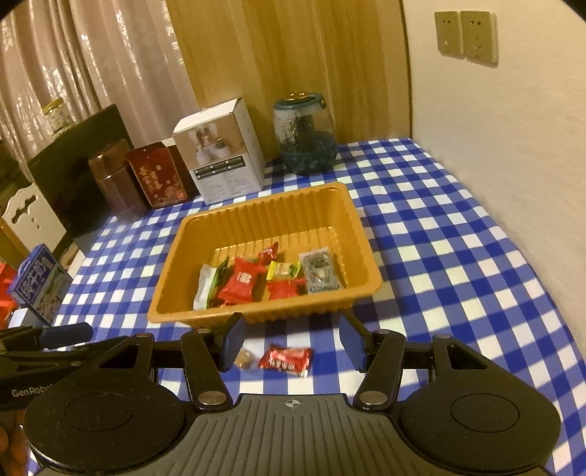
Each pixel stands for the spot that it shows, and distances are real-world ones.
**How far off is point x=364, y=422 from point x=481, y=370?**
I get 1.6in.

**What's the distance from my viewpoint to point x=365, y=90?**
About 21.5in.

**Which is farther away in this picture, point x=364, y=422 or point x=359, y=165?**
That's point x=359, y=165.

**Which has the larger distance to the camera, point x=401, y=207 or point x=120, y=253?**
Point x=120, y=253 is farther.

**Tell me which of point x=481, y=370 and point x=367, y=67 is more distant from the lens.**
Point x=367, y=67 is deeper.

